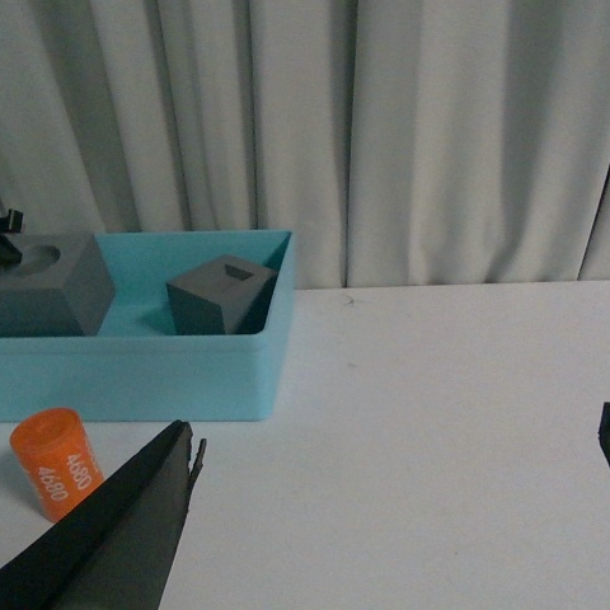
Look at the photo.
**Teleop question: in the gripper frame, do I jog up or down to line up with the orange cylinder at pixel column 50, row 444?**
Down

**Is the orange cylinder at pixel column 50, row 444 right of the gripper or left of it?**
Left

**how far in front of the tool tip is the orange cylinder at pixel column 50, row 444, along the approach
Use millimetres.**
183 mm

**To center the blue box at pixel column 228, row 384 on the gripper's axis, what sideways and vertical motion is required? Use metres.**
0.105 m left and 0.214 m down

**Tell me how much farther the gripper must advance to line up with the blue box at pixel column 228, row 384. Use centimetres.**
28.3 cm

